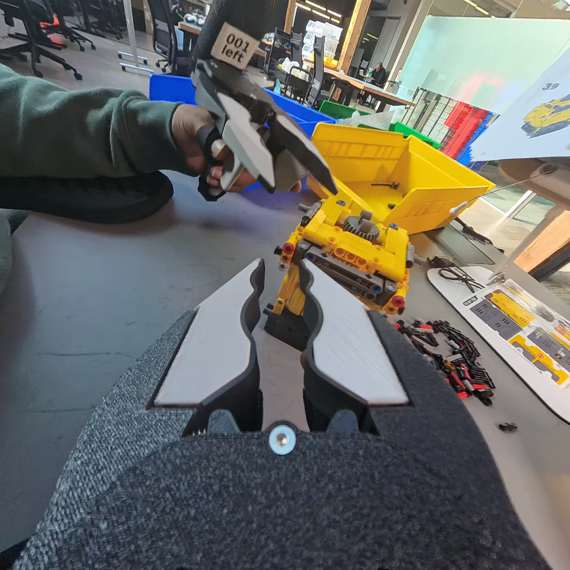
Which one is less deep in the scene, the surface at (2, 359) or the surface at (557, 424)? Answer in a sentence. The closer one is the surface at (2, 359).
I want to know how far the surface at (216, 321) is from the camera. Tell me briefly. Maybe 88 mm.
Determine whether the surface at (355, 278) or the surface at (451, 81) is closer to the camera. Answer in a sentence. It's the surface at (355, 278).
